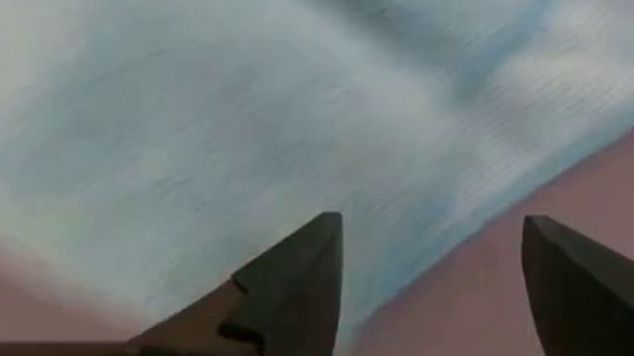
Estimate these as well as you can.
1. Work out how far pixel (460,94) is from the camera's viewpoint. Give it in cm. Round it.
14
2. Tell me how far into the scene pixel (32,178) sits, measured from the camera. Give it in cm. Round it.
16
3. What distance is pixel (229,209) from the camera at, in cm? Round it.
15
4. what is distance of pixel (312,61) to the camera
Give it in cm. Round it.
14
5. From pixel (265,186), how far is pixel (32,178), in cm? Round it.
7
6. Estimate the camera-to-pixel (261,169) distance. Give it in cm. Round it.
15
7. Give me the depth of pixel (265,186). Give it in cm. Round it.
15
